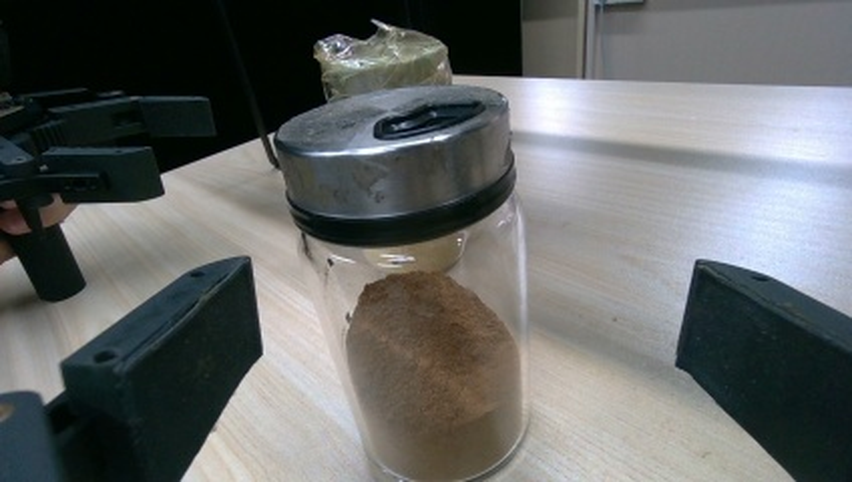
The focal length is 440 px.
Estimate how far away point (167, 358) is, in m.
0.06
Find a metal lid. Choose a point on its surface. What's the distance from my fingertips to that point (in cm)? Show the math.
Where the fingertips would meet: pixel (459, 266), depth ≈ 11.2 cm
Metal lid: pixel (398, 153), depth ≈ 8.1 cm
Ahead = object depth - fingertip depth = 8.1 - 11.2 = -3.1 cm
Right of the fingertips ≈ -1.4 cm
Down from the fingertips ≈ -2.3 cm
Straight-line distance = sqrt(ahead^2 + right^2 + down^2) = sqrt((-3.1)^2 + (-1.4)^2 + (-2.3)^2) = 4.1 cm
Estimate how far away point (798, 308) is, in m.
0.07
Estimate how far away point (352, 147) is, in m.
0.08
